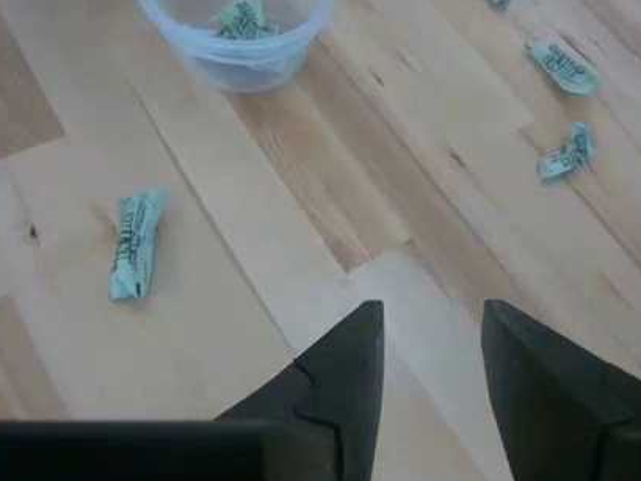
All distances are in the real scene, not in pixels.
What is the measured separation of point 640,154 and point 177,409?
0.33m

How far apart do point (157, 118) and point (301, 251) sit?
117mm

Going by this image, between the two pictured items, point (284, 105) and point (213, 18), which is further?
point (213, 18)

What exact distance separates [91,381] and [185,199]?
99mm

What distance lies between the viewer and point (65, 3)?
1.109 ft

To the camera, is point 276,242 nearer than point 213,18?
Yes

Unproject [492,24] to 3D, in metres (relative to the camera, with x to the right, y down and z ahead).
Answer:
(0.130, -0.164, 0.370)

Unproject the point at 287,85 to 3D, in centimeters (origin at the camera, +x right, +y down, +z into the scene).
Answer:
(-2.0, -9.8, 32.5)

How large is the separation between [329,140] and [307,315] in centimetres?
11.0

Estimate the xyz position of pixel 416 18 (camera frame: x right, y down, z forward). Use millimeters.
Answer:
(70, -163, 364)

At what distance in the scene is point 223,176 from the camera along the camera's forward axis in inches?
11.49

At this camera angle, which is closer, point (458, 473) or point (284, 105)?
point (458, 473)

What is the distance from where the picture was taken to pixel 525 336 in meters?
0.08

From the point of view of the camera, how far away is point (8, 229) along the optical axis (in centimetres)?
26.9

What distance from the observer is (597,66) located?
361 millimetres

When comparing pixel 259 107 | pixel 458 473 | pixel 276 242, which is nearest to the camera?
pixel 458 473

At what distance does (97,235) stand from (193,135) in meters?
0.08

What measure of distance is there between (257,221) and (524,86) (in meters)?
0.21

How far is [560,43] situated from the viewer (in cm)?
36.8

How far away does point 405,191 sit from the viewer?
29.8 cm

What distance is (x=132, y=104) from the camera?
30.9 cm

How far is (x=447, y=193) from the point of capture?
0.983 ft

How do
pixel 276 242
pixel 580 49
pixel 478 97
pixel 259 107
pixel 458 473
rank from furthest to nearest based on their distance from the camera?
pixel 580 49
pixel 478 97
pixel 259 107
pixel 276 242
pixel 458 473
